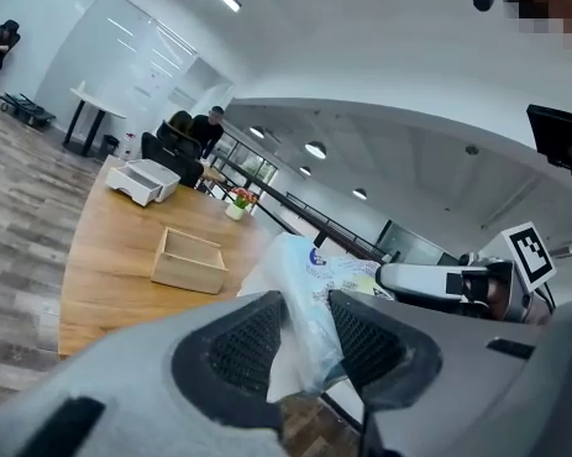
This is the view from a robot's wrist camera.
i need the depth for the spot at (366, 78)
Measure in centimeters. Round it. 141 centimeters
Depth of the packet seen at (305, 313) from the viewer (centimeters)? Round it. 10 centimeters
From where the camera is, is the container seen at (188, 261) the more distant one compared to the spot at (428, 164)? no
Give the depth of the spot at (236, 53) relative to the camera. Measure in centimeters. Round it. 266 centimeters
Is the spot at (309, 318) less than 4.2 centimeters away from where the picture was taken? no
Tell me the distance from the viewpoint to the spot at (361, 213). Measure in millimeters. 6411 millimeters
